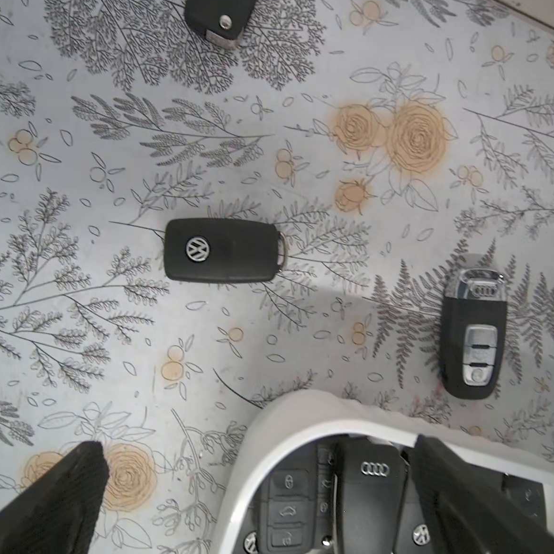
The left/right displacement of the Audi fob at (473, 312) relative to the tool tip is 14 cm to the right.
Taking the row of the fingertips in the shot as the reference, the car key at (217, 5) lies above it.
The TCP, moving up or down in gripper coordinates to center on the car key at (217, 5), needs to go 13 cm up.
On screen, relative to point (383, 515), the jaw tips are higher.
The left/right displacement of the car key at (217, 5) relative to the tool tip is 2 cm to the left.
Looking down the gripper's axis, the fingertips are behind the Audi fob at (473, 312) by 10 cm.
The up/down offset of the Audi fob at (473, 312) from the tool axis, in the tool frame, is 2 cm down.
